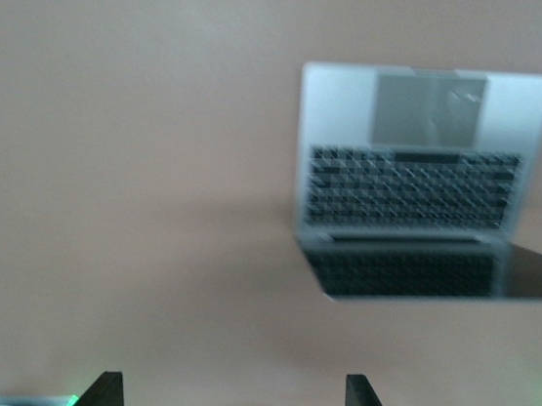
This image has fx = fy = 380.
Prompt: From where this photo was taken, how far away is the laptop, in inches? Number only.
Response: 18.9

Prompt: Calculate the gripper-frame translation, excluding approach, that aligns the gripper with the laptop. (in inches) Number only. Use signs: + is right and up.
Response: +8.6, +4.2

